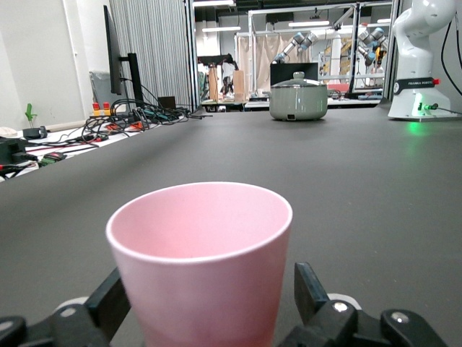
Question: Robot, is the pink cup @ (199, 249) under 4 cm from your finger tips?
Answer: Yes

